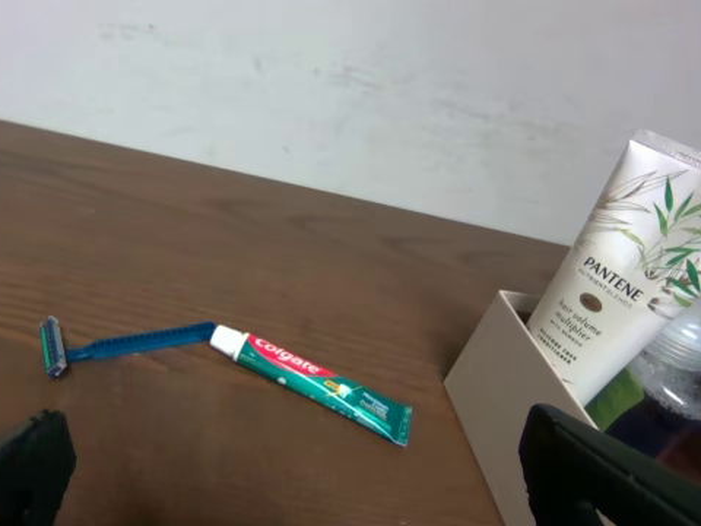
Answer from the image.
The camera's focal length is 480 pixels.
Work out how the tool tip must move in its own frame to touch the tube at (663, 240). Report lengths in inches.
Go 7.5 inches right, 0.8 inches down and 5.8 inches forward.

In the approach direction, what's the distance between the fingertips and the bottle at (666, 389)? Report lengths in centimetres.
Looks like 13.0 centimetres.

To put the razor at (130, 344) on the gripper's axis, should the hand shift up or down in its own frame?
Move down.

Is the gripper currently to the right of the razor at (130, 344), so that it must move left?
Yes.

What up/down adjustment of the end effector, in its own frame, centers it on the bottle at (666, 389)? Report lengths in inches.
Move the gripper 4.0 inches down.

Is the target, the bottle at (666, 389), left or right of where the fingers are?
Right, no doubt.

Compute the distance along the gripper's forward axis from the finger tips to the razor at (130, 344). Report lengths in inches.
Still 7.7 inches.

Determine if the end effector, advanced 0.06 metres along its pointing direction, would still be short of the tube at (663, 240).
Yes.

